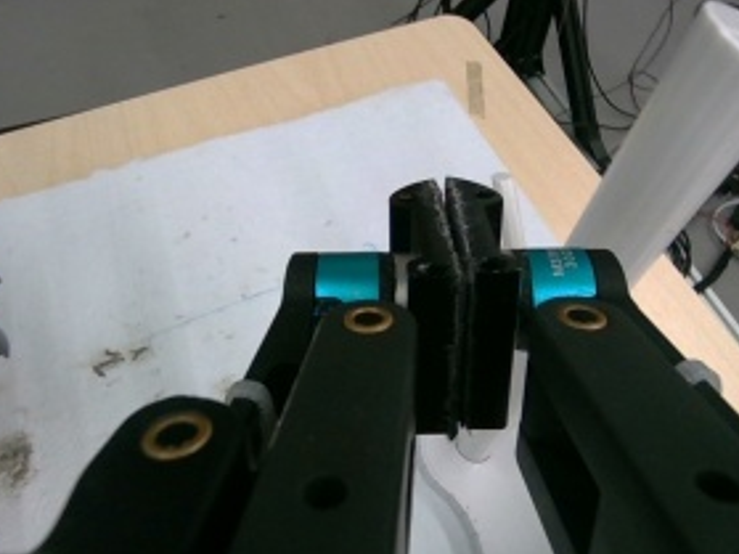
> What is the distance between the camera and the post seen at (687, 125), in centimetres?
That's 9.4 cm.
> Estimate the distance from the camera to the point at (72, 88). [centimetres]
I'd say 129.6 cm.
> Checking: how far is the point at (321, 234) from my camera right now, in centimetres?
It's about 37.4 cm away.
> Which sits in front relative to the camera, the point at (9, 327) or the point at (242, 38)?
The point at (9, 327) is closer to the camera.
> Depth comparison between the point at (123, 231) and the point at (599, 261): which is farther?
That would be the point at (123, 231).
> How far into the scene is the point at (348, 202), counting from the camera, in centimetres?
Roughly 38.8 cm from the viewpoint.
